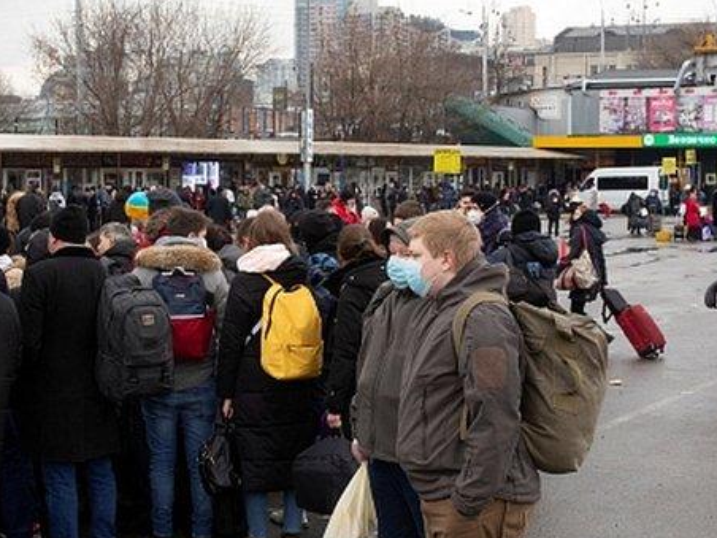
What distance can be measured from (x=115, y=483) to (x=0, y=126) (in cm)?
6261

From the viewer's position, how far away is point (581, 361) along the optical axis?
434 cm

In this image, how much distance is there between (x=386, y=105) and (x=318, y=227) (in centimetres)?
6612

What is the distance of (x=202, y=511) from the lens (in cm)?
673

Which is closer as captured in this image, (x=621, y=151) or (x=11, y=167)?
(x=11, y=167)

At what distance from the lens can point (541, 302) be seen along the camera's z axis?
4.87 metres

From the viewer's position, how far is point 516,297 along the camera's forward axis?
4901 mm

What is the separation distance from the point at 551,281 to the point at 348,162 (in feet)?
136

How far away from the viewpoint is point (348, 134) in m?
72.6

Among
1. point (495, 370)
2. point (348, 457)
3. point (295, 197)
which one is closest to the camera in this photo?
point (495, 370)

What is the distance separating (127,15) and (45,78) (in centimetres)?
499

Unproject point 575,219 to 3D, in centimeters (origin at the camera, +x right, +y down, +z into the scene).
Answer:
(231, -53, 1371)

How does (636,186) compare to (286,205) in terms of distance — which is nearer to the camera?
(286,205)

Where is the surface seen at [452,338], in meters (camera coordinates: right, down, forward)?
(0.32, 0.24, 4.34)

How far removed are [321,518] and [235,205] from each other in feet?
104

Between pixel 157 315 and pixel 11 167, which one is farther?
pixel 11 167

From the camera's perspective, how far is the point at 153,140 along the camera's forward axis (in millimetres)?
41435

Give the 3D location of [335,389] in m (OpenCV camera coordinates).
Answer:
(-0.11, 0.57, 5.94)

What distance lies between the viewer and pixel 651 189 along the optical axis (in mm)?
53297

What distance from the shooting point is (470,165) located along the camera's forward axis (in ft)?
199

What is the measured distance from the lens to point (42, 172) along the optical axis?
1540 inches

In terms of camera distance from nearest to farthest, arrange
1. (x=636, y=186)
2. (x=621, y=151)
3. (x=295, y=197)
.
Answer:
(x=295, y=197)
(x=636, y=186)
(x=621, y=151)

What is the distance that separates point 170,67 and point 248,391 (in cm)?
4947
